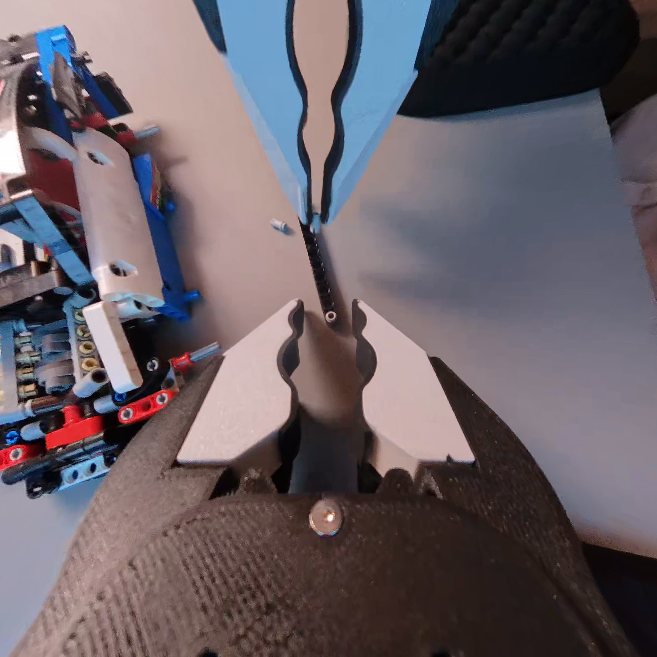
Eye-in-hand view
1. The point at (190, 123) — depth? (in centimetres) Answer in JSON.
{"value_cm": 19.7}
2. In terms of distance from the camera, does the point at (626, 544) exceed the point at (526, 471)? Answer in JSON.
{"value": true}
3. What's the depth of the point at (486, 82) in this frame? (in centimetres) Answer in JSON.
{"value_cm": 17.6}
